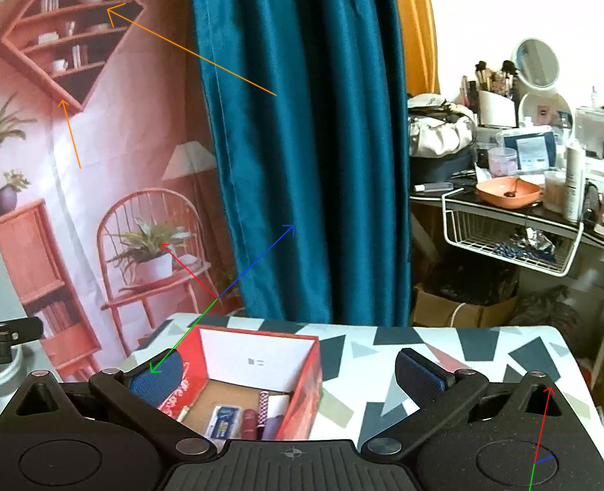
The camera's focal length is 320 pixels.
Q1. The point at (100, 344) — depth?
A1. 1.004 m

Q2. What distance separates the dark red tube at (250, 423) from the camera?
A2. 0.453 m

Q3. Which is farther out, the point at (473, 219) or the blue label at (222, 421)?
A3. The point at (473, 219)

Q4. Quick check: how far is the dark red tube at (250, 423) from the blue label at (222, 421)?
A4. 0.046 m

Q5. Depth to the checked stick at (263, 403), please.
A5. 0.503 m

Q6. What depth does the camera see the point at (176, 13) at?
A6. 0.960 m

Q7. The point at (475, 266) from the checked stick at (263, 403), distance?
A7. 0.899 m

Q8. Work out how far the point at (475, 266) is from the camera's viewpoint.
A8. 1.050 m

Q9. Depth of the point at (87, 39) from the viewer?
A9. 0.759 m

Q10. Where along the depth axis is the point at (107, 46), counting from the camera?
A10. 0.818 m

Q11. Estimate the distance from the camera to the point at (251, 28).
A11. 0.553 m

